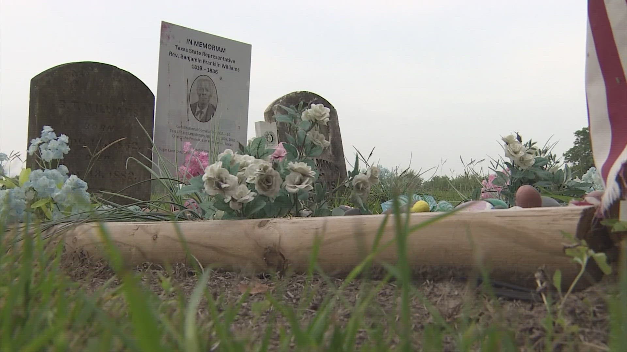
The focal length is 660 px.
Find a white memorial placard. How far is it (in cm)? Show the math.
Location: (200, 92)
Opposite edges: (182, 163), (204, 33)
Size in the image = sqrt((204 - 182)^2 + (163 - 33)^2) = 132 px
Physical size: about 50.0 cm
Depth = focal length * physical size / size in the image = 660 * 50.0 / 132 = 250.0 cm
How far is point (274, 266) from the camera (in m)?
1.165
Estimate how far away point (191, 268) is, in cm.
121.4
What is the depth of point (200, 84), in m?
2.530
